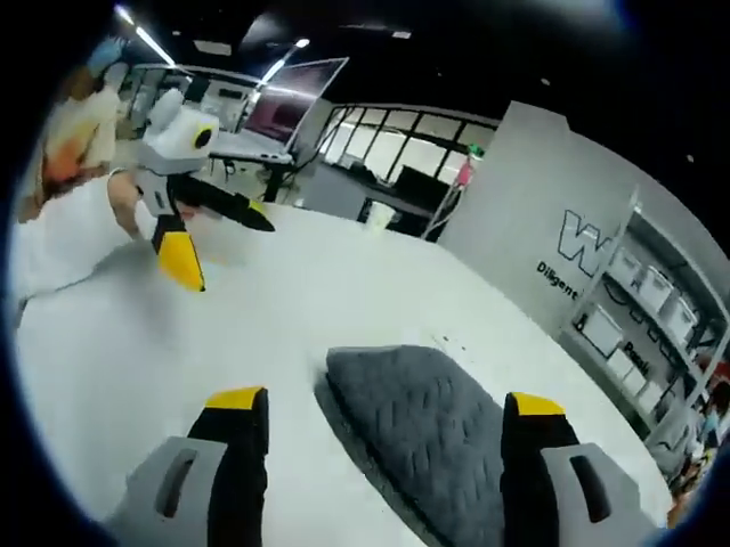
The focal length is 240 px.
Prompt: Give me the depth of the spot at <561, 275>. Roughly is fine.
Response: 6 feet.

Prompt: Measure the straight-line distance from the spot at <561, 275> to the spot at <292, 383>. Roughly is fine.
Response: 8 feet.

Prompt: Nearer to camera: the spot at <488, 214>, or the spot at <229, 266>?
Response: The spot at <229, 266>.

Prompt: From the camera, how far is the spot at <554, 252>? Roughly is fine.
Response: 6 feet.

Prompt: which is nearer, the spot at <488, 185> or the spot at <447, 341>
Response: The spot at <447, 341>.

